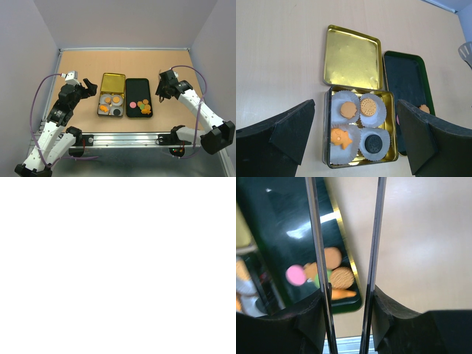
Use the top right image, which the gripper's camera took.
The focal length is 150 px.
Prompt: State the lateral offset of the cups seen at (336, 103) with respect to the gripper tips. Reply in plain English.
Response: It's 5 cm left.

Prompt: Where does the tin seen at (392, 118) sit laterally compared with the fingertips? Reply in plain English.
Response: 9 cm right, approximately.

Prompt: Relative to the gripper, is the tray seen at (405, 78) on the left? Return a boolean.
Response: False

